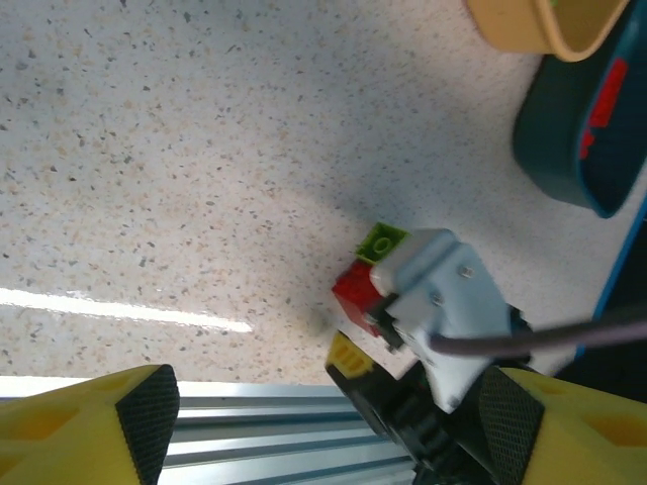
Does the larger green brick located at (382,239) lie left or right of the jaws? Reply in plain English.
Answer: It's right for the larger green brick located at (382,239).
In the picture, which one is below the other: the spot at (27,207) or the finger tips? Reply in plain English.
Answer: The finger tips appear below the spot at (27,207) in the picture.
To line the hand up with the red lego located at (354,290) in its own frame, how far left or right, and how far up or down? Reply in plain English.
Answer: Aligning the claw with the red lego located at (354,290) in the end effector's frame takes 17 millimetres right and 82 millimetres down.
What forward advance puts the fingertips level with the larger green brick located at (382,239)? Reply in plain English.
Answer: It's 190 millimetres.
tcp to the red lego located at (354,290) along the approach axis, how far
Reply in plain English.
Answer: The red lego located at (354,290) is 162 millimetres ahead.
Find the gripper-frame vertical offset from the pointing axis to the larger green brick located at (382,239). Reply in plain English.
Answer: The up/down move of the end effector in its own frame that lines it up with the larger green brick located at (382,239) is 57 millimetres down.
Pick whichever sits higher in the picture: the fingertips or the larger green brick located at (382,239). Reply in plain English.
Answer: The larger green brick located at (382,239) is higher in the picture.
